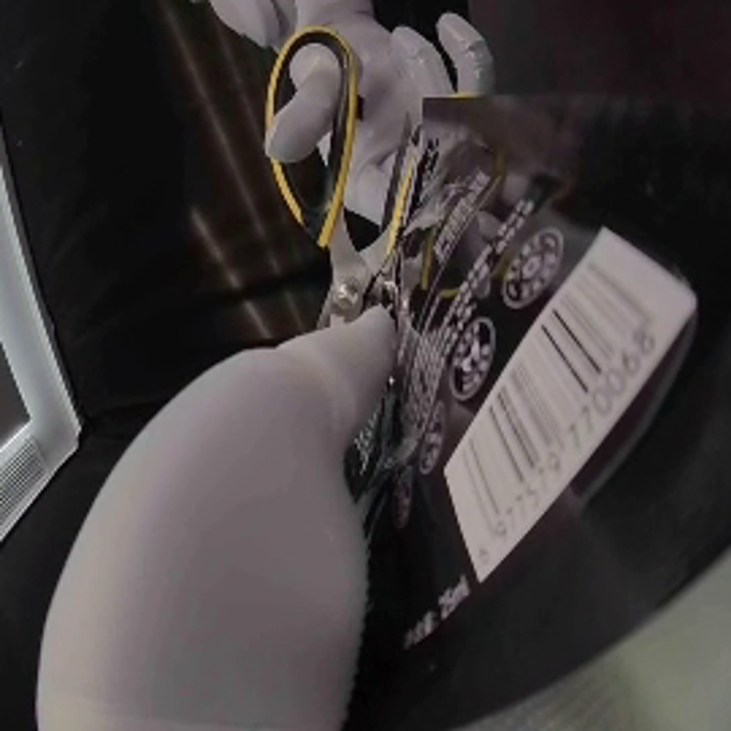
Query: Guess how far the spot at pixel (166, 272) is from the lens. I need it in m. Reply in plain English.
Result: About 1.084 m from the camera.
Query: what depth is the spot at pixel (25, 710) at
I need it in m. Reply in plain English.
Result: Its depth is about 0.434 m.
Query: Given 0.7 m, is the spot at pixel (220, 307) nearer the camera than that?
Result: no
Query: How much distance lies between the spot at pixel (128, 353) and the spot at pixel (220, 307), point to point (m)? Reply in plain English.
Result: Around 0.425 m, point to point.
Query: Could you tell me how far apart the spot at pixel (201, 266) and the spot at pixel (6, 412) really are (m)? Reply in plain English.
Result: About 0.898 m.
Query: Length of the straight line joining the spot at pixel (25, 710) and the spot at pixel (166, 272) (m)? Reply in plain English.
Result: Around 1.082 m.
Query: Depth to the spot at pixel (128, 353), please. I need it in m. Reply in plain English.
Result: 1.189 m from the camera.
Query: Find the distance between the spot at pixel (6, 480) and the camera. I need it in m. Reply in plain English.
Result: Maybe 0.922 m.
